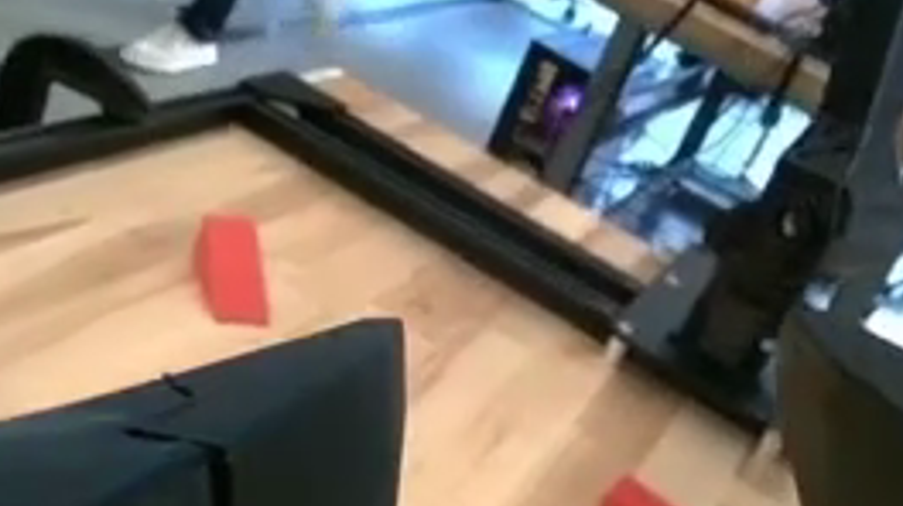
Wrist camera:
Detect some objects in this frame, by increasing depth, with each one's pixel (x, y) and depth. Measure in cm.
- red block: [227, 247]; 60.0 cm
- black computer tower: [548, 90]; 286.7 cm

